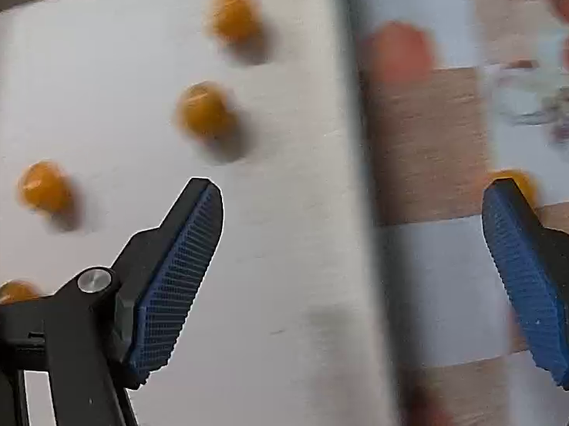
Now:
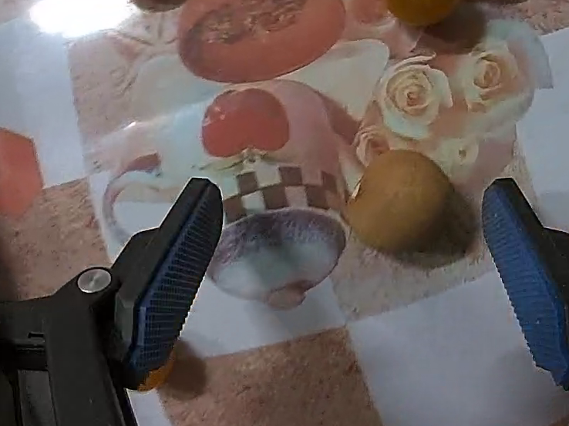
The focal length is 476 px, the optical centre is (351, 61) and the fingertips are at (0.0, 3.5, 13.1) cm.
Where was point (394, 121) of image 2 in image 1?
out of view
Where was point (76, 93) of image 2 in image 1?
[470, 9]
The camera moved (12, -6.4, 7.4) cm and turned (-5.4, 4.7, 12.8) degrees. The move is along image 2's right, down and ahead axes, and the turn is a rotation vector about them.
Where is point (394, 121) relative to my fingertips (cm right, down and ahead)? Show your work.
Match in image 1: out of view, so can't triangulate
Depth ~ 13.9 cm
Right of the camera = (x - centre x) * depth / focal length = (394 - 351) * 13.9 / 476 = 1.3 cm
Down from the camera = (y - centre y) * depth / focal length = (121 - 61) * 13.9 / 476 = 1.8 cm
From the fingertips = (right, down, depth) - fingertips = (1.3, 1.8, 13.9) - (0.0, 3.5, 13.1) = (1.3, -1.7, 0.8) cm
Between the fingers? maybe
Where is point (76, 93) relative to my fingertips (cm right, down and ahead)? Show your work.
Match in image 1: (470, 9)
Lens distortion: too large to triangulate
Depth ~ 13.9 cm
Right of the camera ~ -9.1 cm
Down from the camera ~ 1.1 cm
From the fingertips = (right, down, depth) - fingertips = (-9.1, 1.1, 13.9) - (0.0, 3.5, 13.1) = (-9.1, -2.4, 0.8) cm
Between the fingers? no
